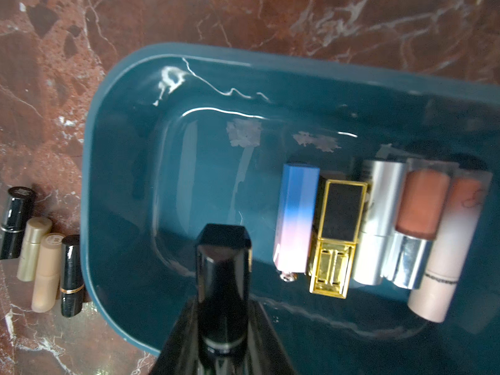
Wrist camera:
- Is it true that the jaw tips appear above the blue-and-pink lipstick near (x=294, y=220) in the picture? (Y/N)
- N.
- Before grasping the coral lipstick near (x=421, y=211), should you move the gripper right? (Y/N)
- Y.
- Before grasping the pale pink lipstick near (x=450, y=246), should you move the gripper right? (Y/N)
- Y.
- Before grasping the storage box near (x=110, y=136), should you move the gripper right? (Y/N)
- N.
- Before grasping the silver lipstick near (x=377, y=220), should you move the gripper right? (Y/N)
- Y.
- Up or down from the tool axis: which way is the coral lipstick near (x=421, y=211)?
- Up.
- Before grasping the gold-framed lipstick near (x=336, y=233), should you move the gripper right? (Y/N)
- Y.
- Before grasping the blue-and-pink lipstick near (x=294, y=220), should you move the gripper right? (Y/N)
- Y.
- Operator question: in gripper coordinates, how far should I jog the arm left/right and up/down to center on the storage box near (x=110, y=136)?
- Left 65 mm, then up 58 mm.
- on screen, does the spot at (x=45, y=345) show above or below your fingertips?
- Below.
